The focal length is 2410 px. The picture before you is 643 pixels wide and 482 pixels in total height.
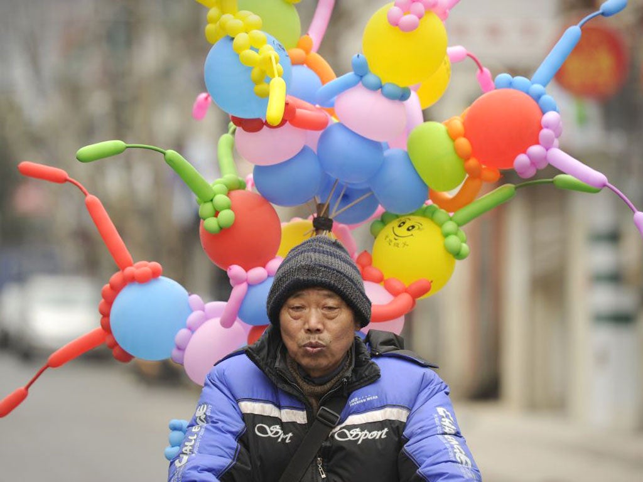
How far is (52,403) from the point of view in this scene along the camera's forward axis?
1438 inches

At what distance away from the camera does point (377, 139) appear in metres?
8.85

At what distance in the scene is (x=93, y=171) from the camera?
49.6m

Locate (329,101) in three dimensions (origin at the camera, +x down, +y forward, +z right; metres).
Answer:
(-0.53, 9.06, 0.03)

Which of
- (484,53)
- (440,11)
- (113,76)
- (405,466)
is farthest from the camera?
(113,76)

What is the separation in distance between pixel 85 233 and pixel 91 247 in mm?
4315

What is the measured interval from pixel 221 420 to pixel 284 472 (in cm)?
22

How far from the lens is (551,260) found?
33.4 meters

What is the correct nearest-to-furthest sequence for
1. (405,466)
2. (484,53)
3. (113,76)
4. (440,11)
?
(405,466)
(440,11)
(484,53)
(113,76)

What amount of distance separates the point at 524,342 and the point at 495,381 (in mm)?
3186

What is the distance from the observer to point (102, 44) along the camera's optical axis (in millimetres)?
50219

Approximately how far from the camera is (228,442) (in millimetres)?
6398

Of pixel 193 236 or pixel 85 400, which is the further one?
pixel 193 236

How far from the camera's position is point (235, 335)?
8875mm

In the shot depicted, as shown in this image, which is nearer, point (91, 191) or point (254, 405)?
point (254, 405)

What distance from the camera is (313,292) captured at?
6.63 metres

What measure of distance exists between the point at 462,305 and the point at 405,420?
30.0 metres

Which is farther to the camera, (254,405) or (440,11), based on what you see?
(440,11)

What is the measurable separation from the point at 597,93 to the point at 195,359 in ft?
61.8

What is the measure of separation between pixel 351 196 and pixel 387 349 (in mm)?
2748

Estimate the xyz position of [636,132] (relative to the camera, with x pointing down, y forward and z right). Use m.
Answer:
(-1.29, 28.48, 3.73)

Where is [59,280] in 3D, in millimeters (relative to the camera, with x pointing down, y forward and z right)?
(920, 55531, -6048)

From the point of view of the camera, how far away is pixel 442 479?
621 cm
